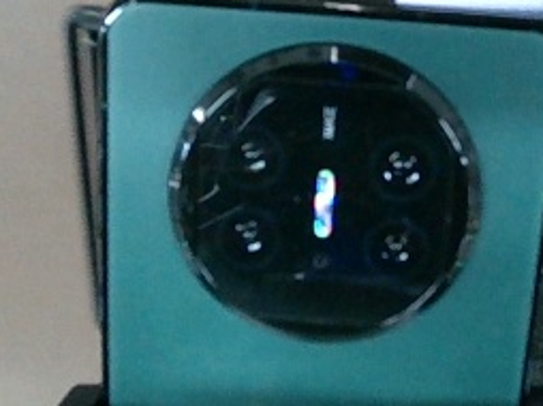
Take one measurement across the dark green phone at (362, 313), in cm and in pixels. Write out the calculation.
True span ~ 6.8 cm
Edges: (105, 313), (529, 313)
Apparent span = 529 - 105 = 424 px
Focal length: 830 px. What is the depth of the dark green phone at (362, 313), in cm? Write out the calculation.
Depth = focal length * true span / apparent span = 830 * 6.8 / 424 = 13.3 cm
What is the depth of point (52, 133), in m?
0.346
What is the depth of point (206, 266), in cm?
12.9
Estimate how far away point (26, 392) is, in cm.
38.4
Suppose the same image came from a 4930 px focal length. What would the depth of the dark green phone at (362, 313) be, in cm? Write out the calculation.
Depth = focal length * true span / apparent span = 4930 * 6.8 / 424 = 79.1 cm
